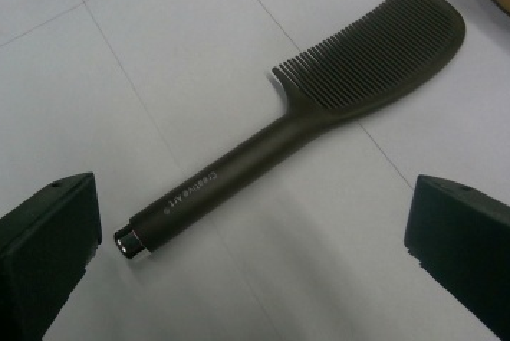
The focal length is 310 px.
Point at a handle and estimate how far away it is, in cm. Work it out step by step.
Location: (170, 215)
Opposite edges: (120, 249), (310, 117)
Apparent size = sqrt((310 - 120)^2 + (249 - 117)^2) = 231 px
Real size ≈ 10.8 cm
Distance = focal length * real size / apparent size = 310 * 10.8 / 231 = 14.5 cm
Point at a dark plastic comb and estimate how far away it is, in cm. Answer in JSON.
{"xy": [367, 65], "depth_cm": 16.5}
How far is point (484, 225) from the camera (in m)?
0.068
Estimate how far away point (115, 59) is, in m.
0.187
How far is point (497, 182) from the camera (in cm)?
15.0
